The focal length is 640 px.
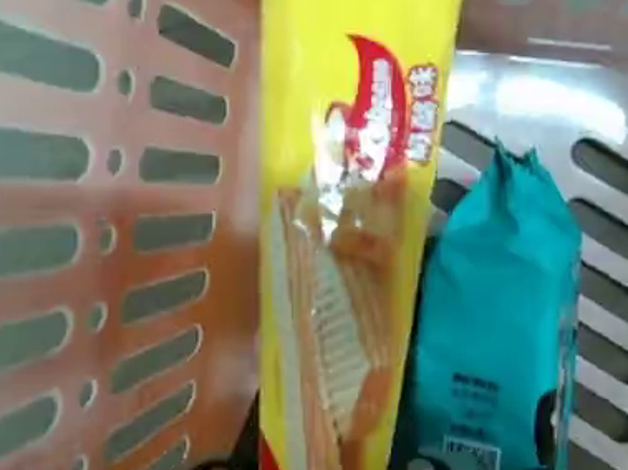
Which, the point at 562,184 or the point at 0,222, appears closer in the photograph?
the point at 0,222

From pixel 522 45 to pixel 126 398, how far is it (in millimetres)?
145

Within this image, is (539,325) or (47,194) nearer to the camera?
(47,194)

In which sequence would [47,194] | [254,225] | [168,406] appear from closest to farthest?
1. [47,194]
2. [168,406]
3. [254,225]

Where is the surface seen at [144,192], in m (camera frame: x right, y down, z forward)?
(-0.037, -0.010, 0.147)

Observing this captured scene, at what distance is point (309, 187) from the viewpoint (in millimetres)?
92

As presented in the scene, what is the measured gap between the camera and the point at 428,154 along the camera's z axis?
3.72 inches

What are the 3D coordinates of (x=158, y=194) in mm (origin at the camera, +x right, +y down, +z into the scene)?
(-36, -10, 154)

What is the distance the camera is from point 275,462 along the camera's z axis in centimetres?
10.0

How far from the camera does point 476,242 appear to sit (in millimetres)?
148

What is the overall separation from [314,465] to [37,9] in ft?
0.27

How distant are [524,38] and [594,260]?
71 millimetres

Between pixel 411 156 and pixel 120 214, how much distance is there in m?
0.07

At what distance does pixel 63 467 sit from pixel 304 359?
68mm

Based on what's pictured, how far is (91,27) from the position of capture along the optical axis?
0.12 m

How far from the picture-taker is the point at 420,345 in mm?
152

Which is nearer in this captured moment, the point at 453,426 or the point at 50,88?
the point at 50,88

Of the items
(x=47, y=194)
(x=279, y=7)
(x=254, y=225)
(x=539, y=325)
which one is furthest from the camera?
(x=254, y=225)

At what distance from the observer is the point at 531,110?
189mm

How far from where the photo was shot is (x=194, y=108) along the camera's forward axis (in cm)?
16.5

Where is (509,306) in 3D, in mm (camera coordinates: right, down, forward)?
(45, 17, 146)

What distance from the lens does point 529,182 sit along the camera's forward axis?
0.15m

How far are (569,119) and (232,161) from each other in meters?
0.10
